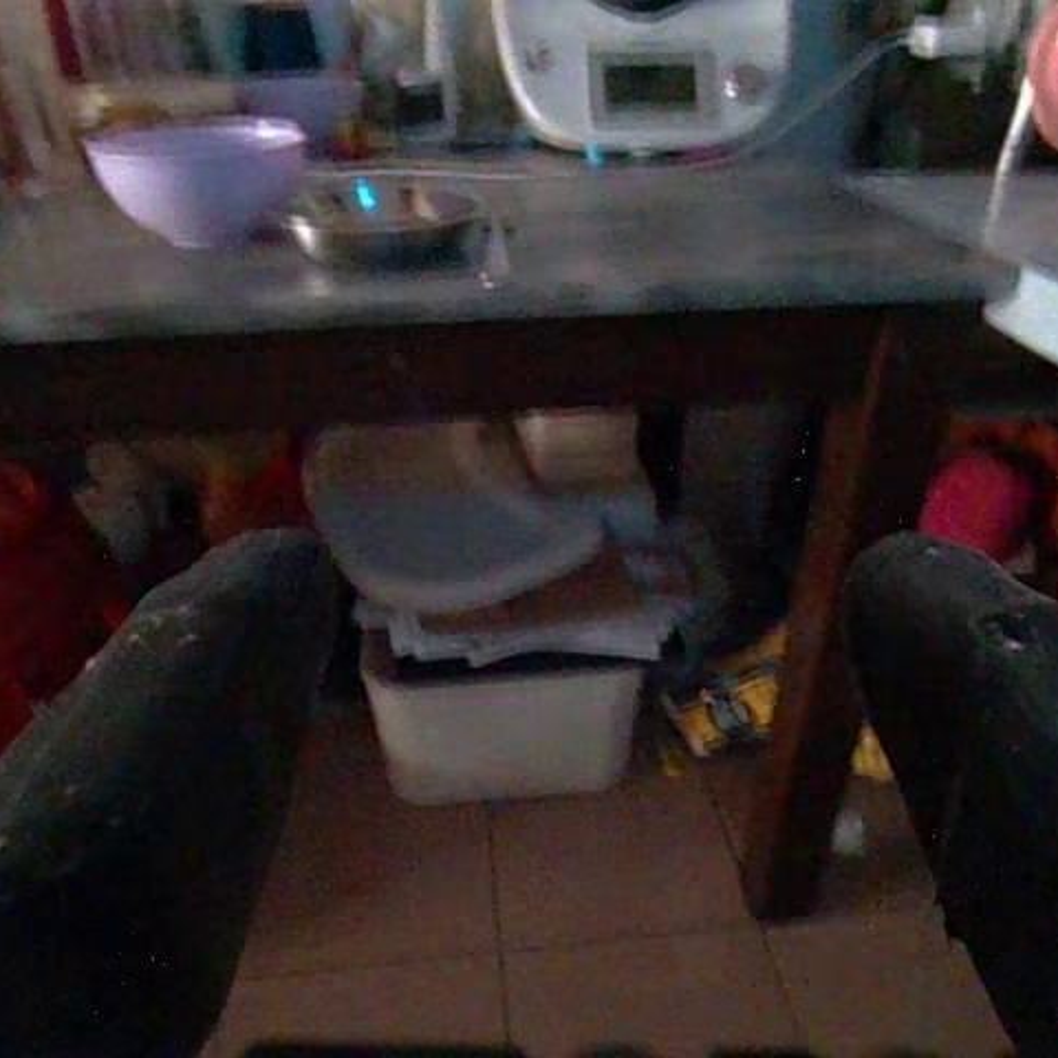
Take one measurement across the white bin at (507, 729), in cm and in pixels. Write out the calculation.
Actual span ≈ 28.5 cm
Endpoints: (376, 715), (630, 744)
Span in pixels = √((630 − 376)² + (744 − 715)²) = 256 px
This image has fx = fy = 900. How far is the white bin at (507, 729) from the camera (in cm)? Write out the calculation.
Depth = focal length × actual span / span in pixels = 900 × 28.5 / 256 = 100.2 cm
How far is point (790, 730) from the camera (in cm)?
80.4
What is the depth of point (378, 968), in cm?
85.9
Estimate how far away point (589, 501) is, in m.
1.026
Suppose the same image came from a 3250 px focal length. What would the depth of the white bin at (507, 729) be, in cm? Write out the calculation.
Depth = focal length × actual span / span in pixels = 3250 × 28.5 / 256 = 361.8 cm
